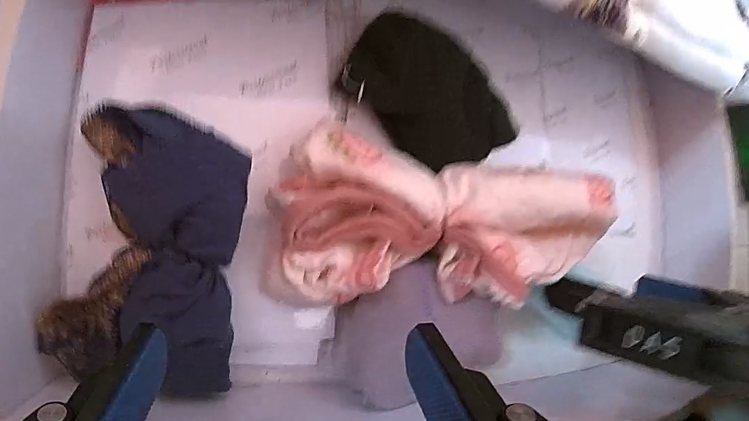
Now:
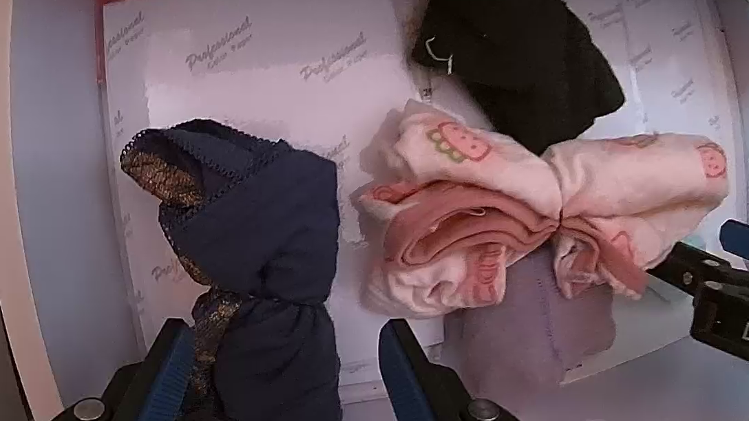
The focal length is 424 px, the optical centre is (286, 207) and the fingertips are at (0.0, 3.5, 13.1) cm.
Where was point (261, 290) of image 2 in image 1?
[172, 244]
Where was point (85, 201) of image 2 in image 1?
[44, 161]
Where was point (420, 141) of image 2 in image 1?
[322, 142]
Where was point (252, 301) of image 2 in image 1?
[163, 253]
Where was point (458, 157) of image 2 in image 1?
[351, 157]
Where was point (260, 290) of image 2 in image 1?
[171, 243]
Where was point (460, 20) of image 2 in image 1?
[375, 57]
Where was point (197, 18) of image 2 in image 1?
[166, 29]
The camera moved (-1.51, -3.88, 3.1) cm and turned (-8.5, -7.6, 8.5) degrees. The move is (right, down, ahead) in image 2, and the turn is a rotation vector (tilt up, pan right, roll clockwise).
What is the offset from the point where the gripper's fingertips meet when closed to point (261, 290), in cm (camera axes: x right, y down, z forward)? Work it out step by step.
Same point in image 1: (172, 244)
Lens distortion: small
Corrected for the turn = (172, 244) rotated by (8.5, 7.6, -8.5) degrees = (233, 193)
Parallax in y = 193 − 290 = -97 px
Pixels from centre = 193 − 207 = -14 px
Depth = (focal length × move down − pixels from centre × move ahead) / parallax = (424 × (-3.88) − (-14) × 3.1) / (-97) = (-1645.12 − (-43.4)) / (-97) = -1601.72 / (-97) = 16.5 cm
Right of the camera = (x − centre x) × depth / focal length = (261 − 286) × 16.5 / 424 = -1.0 cm
Down from the camera = (y − centre y) × depth / focal length = (290 − 207) × 16.5 / 424 = 3.2 cm
From the fingertips = (right, down, depth) − fingertips = (-1.0, 3.2, 16.5) − (0.0, 3.5, 13.1) = (-1.0, -0.3, 3.4) cm
Between the fingers? no
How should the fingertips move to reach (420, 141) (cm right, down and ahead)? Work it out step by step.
Same point in image 1: (322, 142)
Lens distortion: small
Corrected for the turn = (322, 142) rotated by (8.5, 7.6, -8.5) degrees = (366, 65)
Parallax in y = 65 − 141 = -76 px
Pixels from centre = 65 − 207 = -142 px
Depth = (focal length × move down − pixels from centre × move ahead) / parallax = (424 × (-3.88) − (-142) × 3.1) / (-76) = (-1645.12 − (-440.2)) / (-76) = -1204.92 / (-76) = 15.9 cm
Right of the camera ≈ 5.3 cm
Down from the camera ≈ -2.6 cm
From the fingertips = (right, down, depth) − fingertips = (5.3, -2.6, 15.9) − (0.0, 3.5, 13.1) = (5.3, -6.1, 2.8) cm
Between the fingers? no
